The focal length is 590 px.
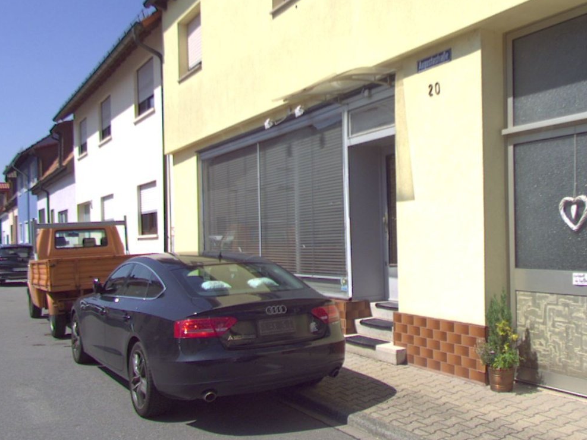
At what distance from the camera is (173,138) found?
41.9ft

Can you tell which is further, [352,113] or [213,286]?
[352,113]

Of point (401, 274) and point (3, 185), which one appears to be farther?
point (3, 185)

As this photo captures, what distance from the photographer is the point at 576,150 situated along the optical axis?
6.04m

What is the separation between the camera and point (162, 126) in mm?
14126

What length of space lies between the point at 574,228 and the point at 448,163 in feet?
4.45

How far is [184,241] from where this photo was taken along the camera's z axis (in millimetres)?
12730

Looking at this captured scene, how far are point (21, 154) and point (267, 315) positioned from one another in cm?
3219

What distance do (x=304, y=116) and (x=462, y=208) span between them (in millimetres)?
3311

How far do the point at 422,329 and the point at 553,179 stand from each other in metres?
1.99

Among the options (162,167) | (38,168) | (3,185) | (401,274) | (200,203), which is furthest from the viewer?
(3,185)

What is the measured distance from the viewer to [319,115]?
8154 millimetres

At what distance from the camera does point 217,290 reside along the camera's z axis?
17.6 feet

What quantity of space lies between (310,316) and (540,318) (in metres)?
2.18

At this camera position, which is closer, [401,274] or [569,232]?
[569,232]

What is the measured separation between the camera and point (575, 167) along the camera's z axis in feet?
18.9

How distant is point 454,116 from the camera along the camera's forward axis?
5.83 meters

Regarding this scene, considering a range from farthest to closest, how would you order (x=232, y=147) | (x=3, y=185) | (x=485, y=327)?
(x=3, y=185)
(x=232, y=147)
(x=485, y=327)

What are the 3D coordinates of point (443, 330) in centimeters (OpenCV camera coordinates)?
(152, 109, 590)

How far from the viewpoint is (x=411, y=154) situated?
6.40m

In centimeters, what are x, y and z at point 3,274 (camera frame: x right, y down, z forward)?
(-1095, 203, 2302)

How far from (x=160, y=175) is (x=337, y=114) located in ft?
24.4

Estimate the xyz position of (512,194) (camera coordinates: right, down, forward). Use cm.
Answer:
(211, -24, 561)
